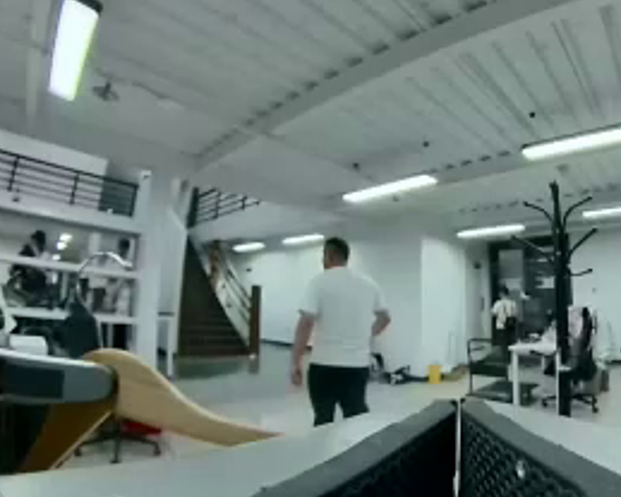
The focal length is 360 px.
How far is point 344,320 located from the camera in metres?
2.263

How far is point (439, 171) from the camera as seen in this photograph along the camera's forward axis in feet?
13.999

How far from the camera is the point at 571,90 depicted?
2163 millimetres

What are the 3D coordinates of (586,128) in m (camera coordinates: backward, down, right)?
(-2.629, -1.174, 2.543)

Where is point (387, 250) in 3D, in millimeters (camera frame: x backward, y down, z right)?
(-6037, 47, 1267)

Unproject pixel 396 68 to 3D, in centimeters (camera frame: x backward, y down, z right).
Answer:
(-211.8, -115.3, 49.1)

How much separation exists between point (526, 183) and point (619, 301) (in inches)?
108.93

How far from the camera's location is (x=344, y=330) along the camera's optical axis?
2.270 meters

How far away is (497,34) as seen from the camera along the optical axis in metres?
1.605

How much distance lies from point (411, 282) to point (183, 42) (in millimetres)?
4543

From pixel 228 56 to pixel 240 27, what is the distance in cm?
36.1

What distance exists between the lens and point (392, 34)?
2.108m

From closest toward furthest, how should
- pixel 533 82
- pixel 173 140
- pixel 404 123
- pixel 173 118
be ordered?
pixel 533 82
pixel 404 123
pixel 173 118
pixel 173 140

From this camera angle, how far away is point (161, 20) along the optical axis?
2301 millimetres

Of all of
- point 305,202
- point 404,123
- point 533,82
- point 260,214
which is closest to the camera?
point 533,82

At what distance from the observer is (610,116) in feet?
7.703

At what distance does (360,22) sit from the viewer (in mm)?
2063

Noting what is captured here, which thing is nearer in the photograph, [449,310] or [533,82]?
[533,82]

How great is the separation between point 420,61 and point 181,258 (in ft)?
18.433

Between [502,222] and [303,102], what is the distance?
4.110m

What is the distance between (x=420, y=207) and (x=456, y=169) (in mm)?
1784

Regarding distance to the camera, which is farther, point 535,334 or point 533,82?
point 535,334

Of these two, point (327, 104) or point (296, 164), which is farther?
point (296, 164)
